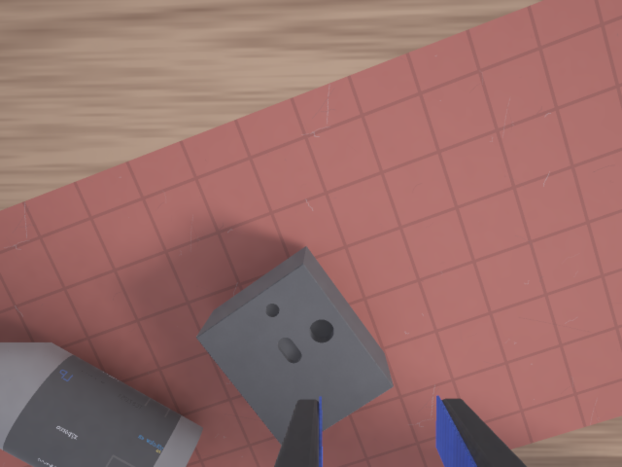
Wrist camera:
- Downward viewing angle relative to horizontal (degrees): 79 degrees
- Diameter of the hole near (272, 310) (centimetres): 0.7 cm
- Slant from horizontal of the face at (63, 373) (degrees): 75 degrees
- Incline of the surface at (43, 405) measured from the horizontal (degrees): 36 degrees
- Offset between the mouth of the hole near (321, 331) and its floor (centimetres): 0.7 cm
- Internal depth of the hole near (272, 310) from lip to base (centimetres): 0.3 cm
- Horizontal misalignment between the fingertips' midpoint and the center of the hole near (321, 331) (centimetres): 3.2 cm
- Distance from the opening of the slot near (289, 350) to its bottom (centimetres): 0.3 cm
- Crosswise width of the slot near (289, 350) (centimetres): 0.8 cm
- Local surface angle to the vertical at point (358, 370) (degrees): 90 degrees
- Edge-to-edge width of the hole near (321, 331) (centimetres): 1.3 cm
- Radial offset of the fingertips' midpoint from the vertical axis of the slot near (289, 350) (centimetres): 5.0 cm
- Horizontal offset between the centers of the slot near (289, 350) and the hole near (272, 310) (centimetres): 2.3 cm
